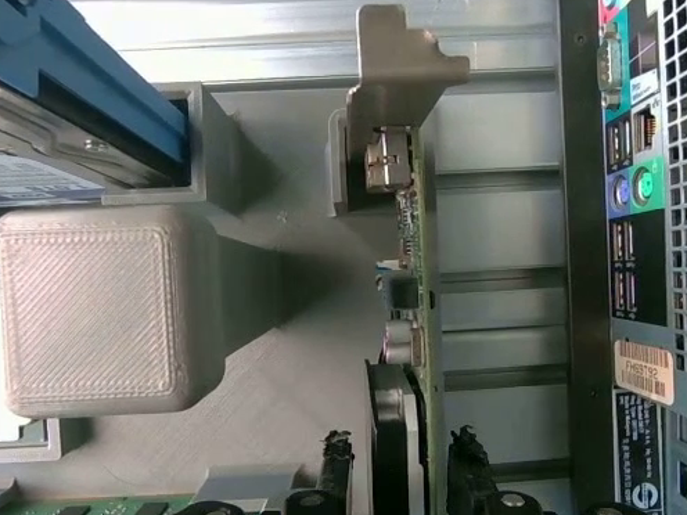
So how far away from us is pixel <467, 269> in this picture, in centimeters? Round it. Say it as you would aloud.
Twenty-two centimetres
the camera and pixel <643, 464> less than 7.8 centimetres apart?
No
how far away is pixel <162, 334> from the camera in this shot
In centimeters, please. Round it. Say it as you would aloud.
Seven centimetres
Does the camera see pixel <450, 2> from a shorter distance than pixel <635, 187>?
No
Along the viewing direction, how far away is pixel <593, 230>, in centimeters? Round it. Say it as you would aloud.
Twenty centimetres
